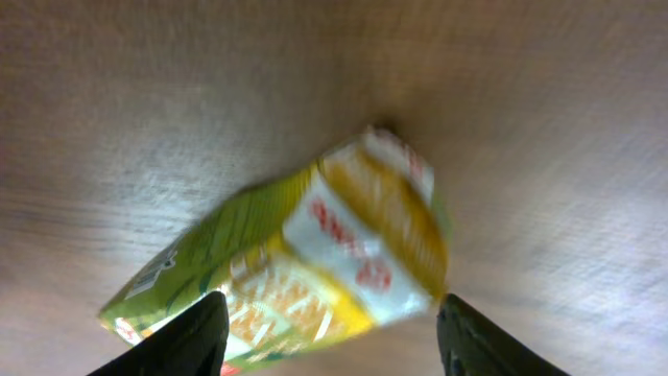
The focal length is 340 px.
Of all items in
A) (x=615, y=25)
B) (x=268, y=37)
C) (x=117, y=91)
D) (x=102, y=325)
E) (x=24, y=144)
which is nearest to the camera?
(x=615, y=25)

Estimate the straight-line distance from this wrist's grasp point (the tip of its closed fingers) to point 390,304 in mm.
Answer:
17

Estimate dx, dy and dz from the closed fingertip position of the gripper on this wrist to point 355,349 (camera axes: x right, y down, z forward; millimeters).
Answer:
(13, 48, 76)

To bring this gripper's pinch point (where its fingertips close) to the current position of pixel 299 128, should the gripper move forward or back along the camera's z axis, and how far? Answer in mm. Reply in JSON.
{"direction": "forward", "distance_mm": 31}

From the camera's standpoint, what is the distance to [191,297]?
109mm

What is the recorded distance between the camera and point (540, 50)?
9.5 centimetres

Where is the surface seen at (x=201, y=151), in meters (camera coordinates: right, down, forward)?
(-0.054, -0.015, 0.142)

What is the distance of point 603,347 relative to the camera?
0.434 ft

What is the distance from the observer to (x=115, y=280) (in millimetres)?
201

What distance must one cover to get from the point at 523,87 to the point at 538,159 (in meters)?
0.024

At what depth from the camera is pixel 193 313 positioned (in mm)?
77

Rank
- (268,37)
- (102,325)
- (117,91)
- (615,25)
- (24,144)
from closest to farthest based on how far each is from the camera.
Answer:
1. (615,25)
2. (268,37)
3. (117,91)
4. (24,144)
5. (102,325)

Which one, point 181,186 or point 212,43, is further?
point 181,186

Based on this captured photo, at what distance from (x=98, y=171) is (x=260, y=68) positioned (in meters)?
0.105

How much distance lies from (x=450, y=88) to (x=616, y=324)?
4.35 inches

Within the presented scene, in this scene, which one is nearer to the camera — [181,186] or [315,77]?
[315,77]

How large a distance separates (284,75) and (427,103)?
5.0cm

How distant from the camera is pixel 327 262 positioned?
0.318 ft

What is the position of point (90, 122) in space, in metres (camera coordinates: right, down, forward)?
(-0.109, -0.029, 0.151)

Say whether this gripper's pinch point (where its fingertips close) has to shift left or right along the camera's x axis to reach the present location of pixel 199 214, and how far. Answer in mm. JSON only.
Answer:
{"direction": "left", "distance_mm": 61}

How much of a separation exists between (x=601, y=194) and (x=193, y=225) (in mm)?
163

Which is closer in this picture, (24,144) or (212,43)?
(212,43)

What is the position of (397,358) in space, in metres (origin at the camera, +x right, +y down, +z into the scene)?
(0.033, 0.085, 0.167)

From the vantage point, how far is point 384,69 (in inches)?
4.27

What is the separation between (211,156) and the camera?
0.465 ft

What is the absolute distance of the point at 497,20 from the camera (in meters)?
0.095
